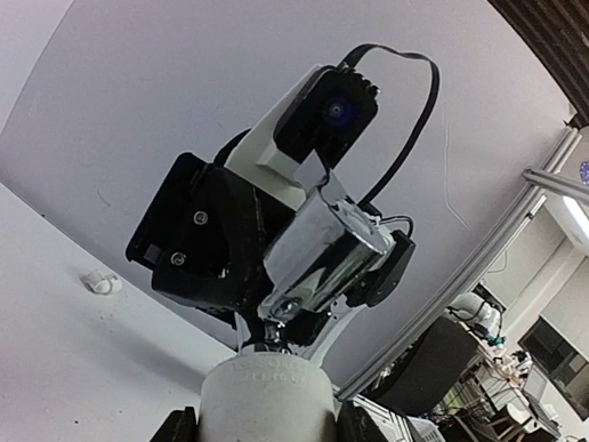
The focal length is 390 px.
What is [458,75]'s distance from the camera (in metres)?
0.724

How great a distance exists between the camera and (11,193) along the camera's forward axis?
0.699 meters

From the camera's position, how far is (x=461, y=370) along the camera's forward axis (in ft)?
5.315

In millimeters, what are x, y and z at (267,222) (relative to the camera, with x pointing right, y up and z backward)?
(-12, -1, -177)

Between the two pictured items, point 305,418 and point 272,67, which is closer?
point 305,418

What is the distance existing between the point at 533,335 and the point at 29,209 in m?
6.404

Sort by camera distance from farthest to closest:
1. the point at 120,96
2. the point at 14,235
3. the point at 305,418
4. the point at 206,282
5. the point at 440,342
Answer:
the point at 440,342 > the point at 120,96 > the point at 14,235 > the point at 206,282 > the point at 305,418

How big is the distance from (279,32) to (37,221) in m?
0.630

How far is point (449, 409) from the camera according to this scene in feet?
9.375

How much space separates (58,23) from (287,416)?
2.862ft

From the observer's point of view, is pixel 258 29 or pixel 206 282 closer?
pixel 206 282

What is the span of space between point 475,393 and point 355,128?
383.1 cm

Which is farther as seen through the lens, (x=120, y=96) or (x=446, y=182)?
(x=446, y=182)

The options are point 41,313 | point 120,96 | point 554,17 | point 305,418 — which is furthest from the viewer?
point 554,17

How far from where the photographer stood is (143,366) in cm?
60.8

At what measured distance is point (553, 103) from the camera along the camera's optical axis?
29.46 inches

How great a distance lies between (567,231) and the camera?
4.792m

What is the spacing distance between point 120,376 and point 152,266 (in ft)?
1.547

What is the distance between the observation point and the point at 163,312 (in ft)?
2.562

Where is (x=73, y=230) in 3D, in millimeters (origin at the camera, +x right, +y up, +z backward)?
(-486, -19, -761)

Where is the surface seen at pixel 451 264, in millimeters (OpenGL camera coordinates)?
(367, -100, -855)

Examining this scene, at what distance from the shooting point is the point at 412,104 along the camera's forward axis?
73.9cm

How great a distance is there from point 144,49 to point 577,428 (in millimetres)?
5593
